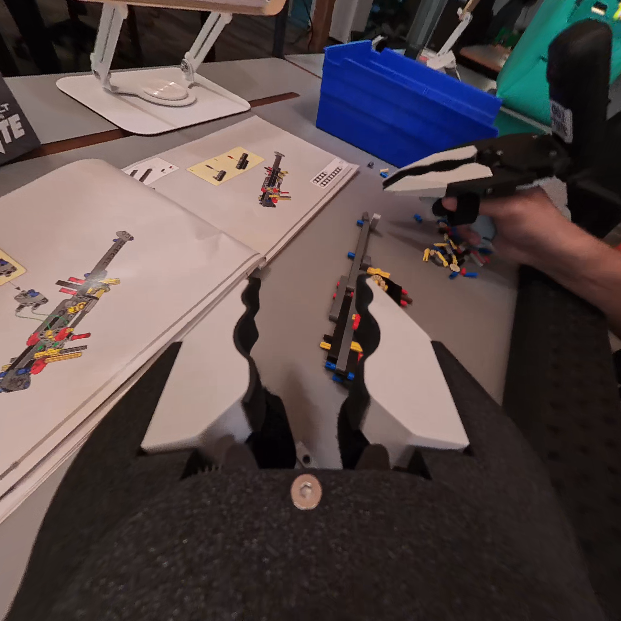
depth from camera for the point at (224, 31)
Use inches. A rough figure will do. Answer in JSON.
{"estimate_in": 117}
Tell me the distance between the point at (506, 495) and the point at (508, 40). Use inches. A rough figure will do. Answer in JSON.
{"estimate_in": 176}
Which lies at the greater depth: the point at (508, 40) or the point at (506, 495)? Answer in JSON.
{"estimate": "point at (508, 40)"}
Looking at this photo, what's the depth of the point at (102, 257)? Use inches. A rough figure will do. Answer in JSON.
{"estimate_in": 8}
